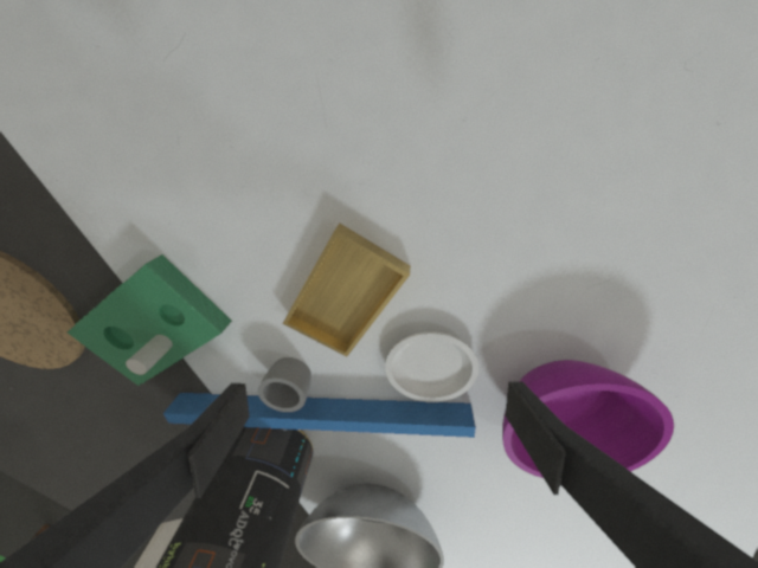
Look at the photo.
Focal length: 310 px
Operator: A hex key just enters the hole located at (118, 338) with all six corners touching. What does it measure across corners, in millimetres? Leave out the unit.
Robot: 19
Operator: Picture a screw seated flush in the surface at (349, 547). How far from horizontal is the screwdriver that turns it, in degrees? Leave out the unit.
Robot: 34
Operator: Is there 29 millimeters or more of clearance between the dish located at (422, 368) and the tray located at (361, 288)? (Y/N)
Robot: N.
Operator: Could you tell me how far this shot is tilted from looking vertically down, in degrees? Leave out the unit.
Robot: 30
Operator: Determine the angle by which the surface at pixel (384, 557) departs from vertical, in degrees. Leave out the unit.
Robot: 30
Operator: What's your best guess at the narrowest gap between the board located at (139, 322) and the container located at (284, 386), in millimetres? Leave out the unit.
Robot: 37
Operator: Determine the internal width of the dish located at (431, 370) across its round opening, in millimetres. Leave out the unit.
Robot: 48
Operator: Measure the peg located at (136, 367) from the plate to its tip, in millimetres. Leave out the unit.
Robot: 21
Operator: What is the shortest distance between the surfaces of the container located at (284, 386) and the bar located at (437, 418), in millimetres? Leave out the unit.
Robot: 10
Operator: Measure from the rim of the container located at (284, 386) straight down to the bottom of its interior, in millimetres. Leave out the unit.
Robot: 15
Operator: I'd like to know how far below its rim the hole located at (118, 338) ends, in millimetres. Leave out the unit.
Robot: 5
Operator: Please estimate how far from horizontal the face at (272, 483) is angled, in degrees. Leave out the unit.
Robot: 90
